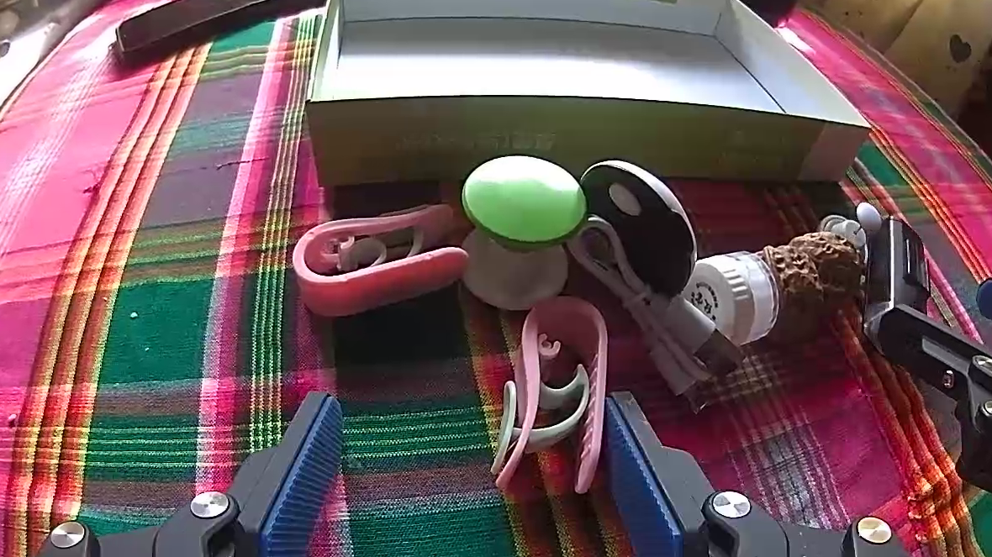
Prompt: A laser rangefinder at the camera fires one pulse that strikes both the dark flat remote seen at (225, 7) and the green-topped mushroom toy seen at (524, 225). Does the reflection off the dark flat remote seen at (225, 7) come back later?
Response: Yes.

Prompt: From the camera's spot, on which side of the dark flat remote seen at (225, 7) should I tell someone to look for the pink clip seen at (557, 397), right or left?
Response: Right.

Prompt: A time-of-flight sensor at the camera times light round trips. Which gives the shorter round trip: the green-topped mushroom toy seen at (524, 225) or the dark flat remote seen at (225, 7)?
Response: The green-topped mushroom toy.

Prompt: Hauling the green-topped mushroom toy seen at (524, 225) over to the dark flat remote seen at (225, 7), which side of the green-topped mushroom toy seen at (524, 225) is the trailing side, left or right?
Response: Right.

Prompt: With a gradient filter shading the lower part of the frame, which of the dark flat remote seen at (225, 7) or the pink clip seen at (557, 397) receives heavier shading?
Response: The pink clip.

